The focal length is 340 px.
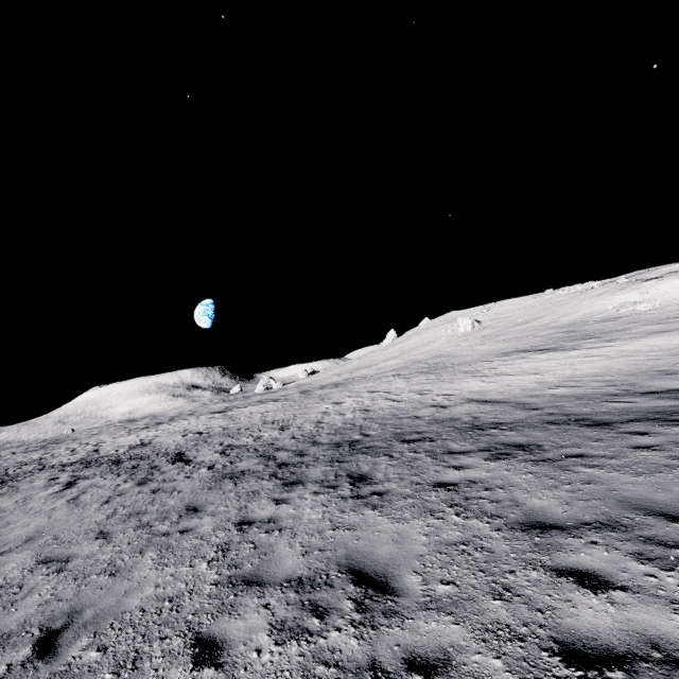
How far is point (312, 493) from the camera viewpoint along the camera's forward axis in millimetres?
7824

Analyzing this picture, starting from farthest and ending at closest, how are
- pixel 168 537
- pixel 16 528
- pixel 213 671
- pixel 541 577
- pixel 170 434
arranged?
pixel 170 434
pixel 16 528
pixel 168 537
pixel 541 577
pixel 213 671

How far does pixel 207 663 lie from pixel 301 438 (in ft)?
37.8

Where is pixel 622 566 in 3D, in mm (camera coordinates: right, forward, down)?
(3094, 3715, 2478)

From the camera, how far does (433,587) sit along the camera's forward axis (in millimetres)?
3951

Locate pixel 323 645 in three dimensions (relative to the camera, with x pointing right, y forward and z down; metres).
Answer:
(-0.17, 3.41, 3.08)

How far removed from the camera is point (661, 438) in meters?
7.11

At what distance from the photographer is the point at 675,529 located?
4.14 metres

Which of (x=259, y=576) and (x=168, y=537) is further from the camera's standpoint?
(x=168, y=537)

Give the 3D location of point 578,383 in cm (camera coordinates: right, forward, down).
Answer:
(1019, 1446, 188)

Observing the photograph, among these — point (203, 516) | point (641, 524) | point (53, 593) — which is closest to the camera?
point (641, 524)

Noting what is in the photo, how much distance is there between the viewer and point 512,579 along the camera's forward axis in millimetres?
3824

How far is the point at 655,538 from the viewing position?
406 cm

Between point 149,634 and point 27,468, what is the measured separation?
28.7m

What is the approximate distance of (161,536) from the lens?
23.0 feet

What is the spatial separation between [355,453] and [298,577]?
20.2ft

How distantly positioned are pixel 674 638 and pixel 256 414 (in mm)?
27509

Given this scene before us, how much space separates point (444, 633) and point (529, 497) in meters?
3.25

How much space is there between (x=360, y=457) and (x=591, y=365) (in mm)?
14523

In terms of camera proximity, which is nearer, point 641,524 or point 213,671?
point 213,671

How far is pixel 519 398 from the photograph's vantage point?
1414 cm

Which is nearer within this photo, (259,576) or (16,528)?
(259,576)

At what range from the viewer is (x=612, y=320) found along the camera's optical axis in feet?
94.3
